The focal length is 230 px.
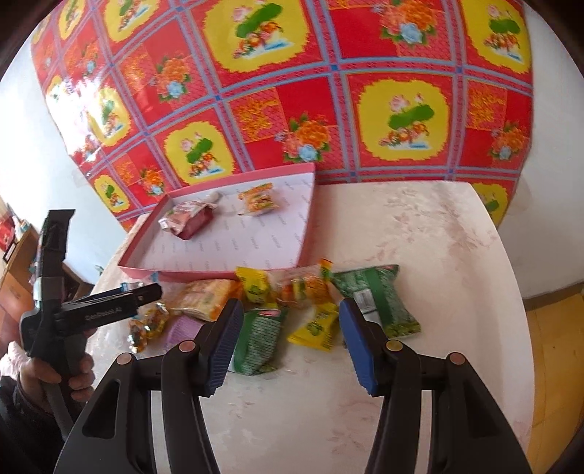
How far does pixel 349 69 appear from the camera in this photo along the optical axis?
0.594 ft

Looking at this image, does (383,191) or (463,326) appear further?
(383,191)

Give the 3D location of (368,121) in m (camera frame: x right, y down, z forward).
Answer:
(0.089, -0.146, 0.226)

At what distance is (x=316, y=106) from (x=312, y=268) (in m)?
0.190

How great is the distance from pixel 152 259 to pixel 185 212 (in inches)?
3.62

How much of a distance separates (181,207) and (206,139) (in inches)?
4.18

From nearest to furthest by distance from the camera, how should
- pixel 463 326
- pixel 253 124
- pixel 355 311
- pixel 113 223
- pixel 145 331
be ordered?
pixel 355 311, pixel 463 326, pixel 145 331, pixel 253 124, pixel 113 223

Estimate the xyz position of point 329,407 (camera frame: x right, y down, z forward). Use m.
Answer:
(0.026, 0.115, 0.126)

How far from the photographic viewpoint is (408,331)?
0.138 metres

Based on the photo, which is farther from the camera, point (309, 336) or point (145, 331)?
point (145, 331)

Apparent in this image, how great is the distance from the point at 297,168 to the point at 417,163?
6.47 inches

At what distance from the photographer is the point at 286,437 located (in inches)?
4.58

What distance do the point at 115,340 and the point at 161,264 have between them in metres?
0.131

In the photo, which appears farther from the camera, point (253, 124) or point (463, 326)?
point (253, 124)

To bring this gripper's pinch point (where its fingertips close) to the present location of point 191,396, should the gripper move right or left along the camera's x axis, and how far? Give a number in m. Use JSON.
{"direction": "left", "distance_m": 0.031}

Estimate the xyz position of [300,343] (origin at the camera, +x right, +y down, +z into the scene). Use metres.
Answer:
(0.006, 0.072, 0.151)

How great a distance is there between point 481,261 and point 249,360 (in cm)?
22.6

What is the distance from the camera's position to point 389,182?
269 millimetres

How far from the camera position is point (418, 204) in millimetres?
227

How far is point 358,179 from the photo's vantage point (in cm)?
29.3

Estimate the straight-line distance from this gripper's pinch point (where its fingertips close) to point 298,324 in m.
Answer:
0.056

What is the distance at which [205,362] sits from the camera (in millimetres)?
68

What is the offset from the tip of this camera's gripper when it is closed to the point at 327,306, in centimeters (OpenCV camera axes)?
(2.7, 1.3, 4.7)

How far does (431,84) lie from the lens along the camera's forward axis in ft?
0.542

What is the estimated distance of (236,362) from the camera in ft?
0.470

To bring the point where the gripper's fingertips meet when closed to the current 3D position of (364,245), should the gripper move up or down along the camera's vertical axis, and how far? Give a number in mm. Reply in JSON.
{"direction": "up", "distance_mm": 36}

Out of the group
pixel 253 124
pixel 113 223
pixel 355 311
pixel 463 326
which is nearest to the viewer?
pixel 355 311
